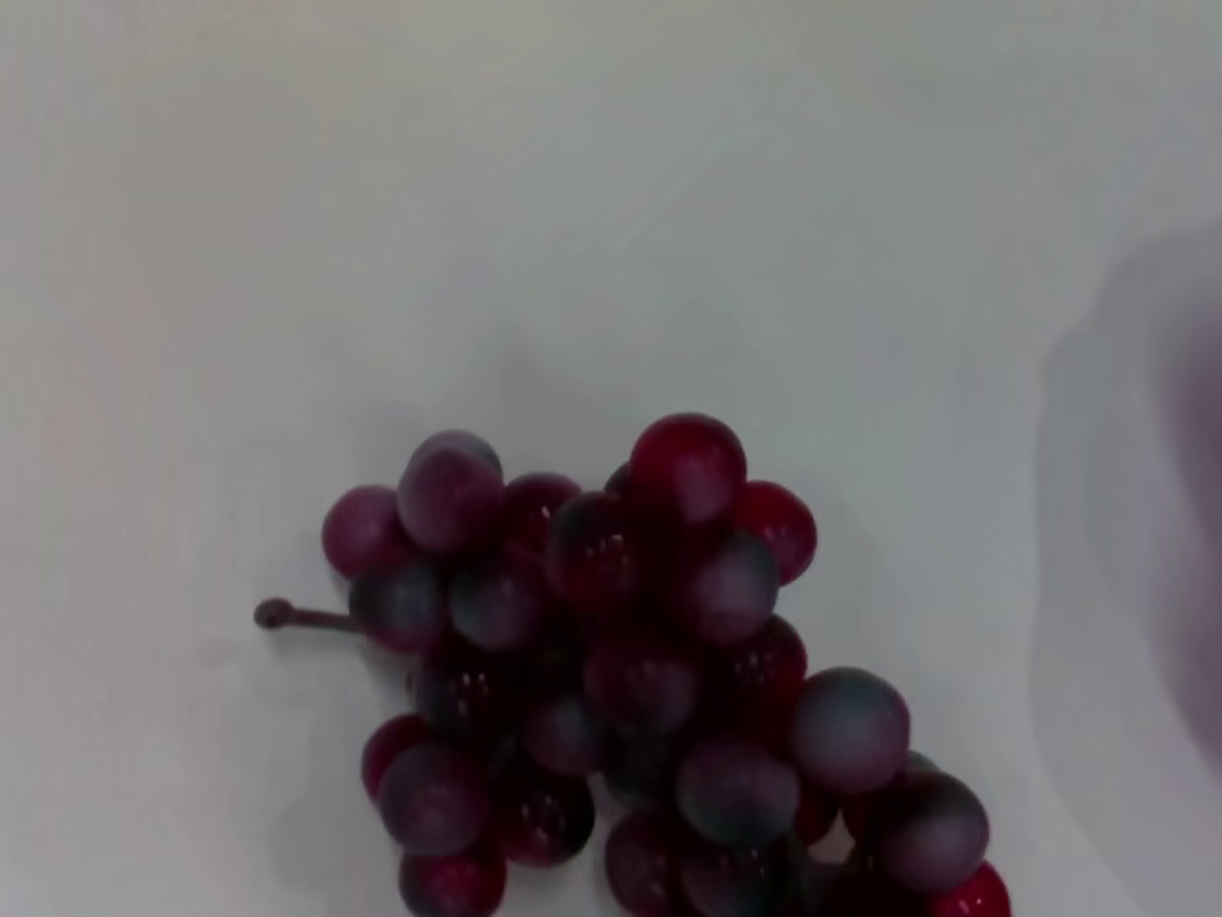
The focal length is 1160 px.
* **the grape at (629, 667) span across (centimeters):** 2
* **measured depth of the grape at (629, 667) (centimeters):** 18
